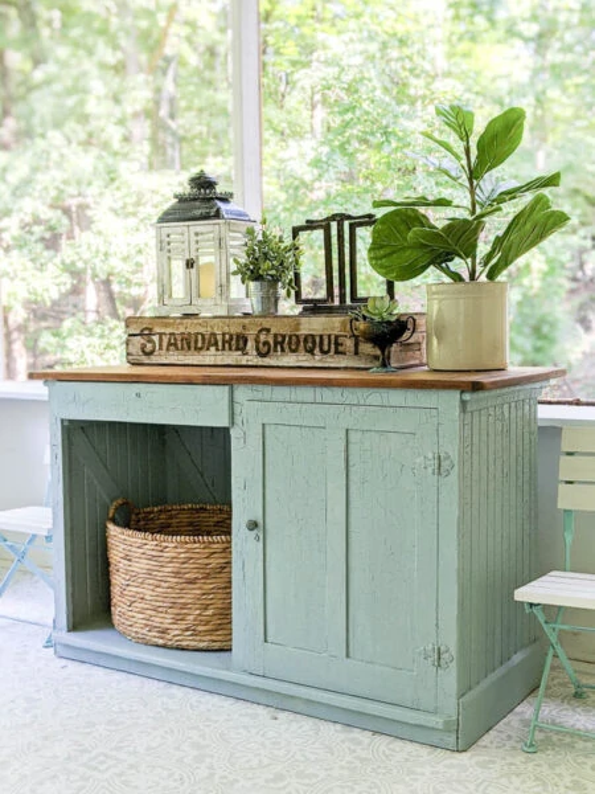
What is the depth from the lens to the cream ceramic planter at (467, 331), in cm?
300.4
